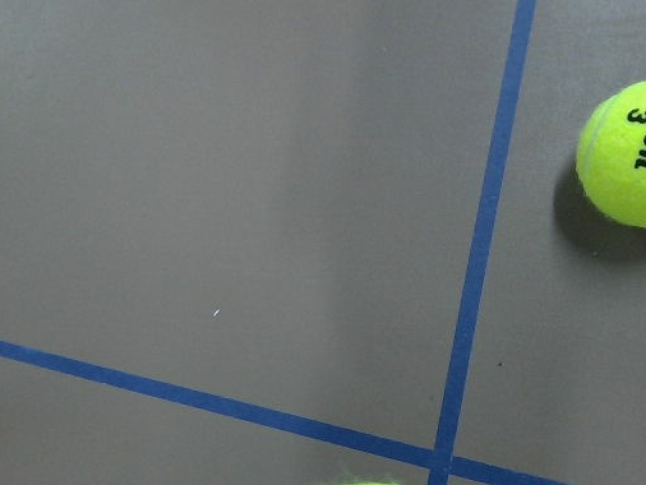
The distance from the camera to point (30, 254) comes out to 0.396 meters.
The distance from point (95, 447) to point (175, 388) is 0.065 meters.
From the viewpoint of this photo, point (95, 447) is 0.363 meters away.
From the lens, point (457, 151) is about 0.336 meters away.
Point (175, 388) appears at a camera distance of 0.356 meters.
Measured in 3D, the distance from point (558, 92) to point (457, 151) is 0.062 meters.
The distance from the camera to point (384, 467) comes out to 0.319 meters.
